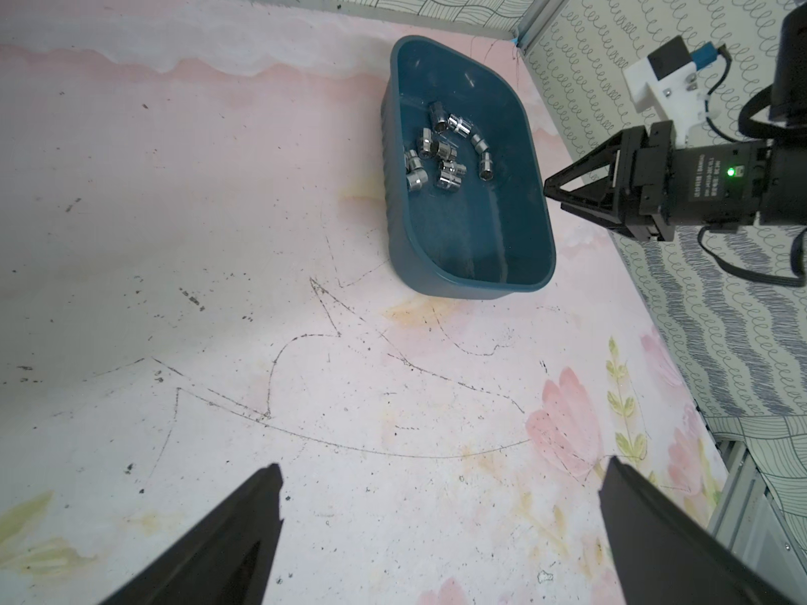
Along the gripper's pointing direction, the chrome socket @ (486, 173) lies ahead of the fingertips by 36.8 cm.
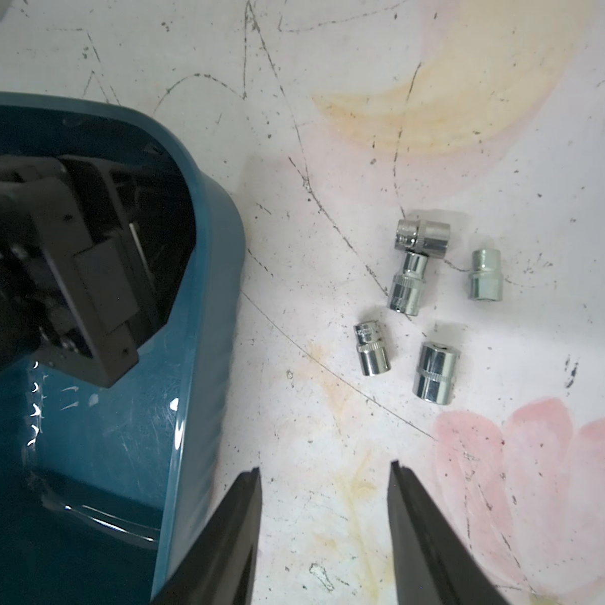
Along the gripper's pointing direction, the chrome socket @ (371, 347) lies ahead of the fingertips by 8.4 cm.
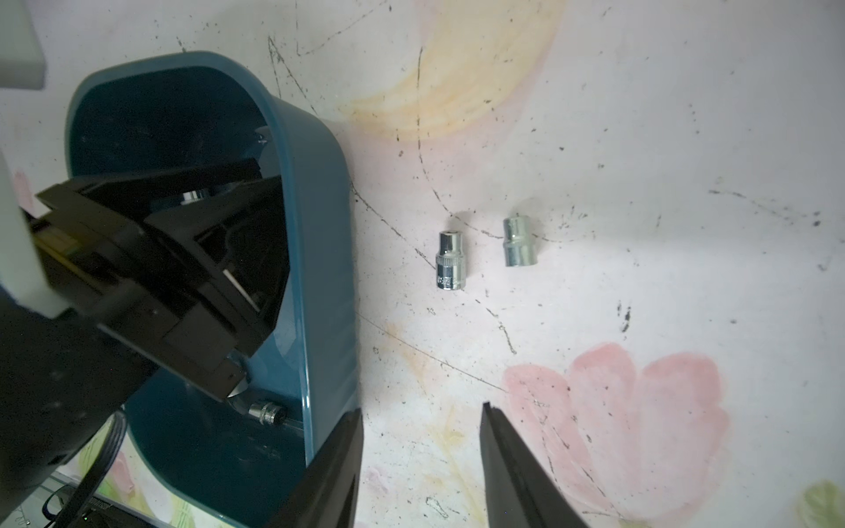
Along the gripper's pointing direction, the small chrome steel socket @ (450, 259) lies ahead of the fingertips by 7.9 cm.
